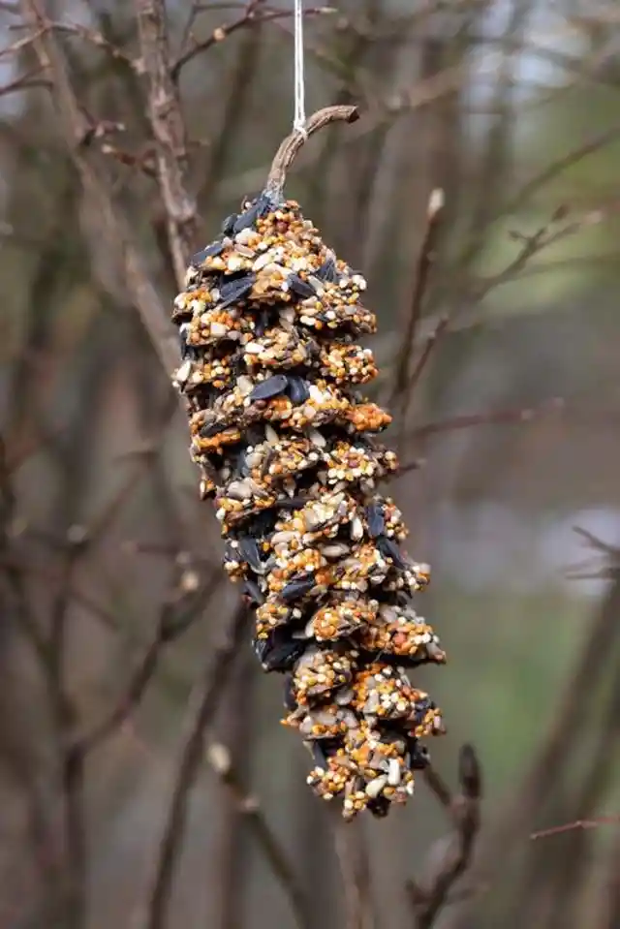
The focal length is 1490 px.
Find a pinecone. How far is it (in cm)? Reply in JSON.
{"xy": [309, 497], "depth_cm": 37.1}
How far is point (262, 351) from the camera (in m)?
0.37
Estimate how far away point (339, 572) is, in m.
0.37
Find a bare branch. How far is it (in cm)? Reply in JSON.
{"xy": [417, 300], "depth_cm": 48.6}
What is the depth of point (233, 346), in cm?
37.8
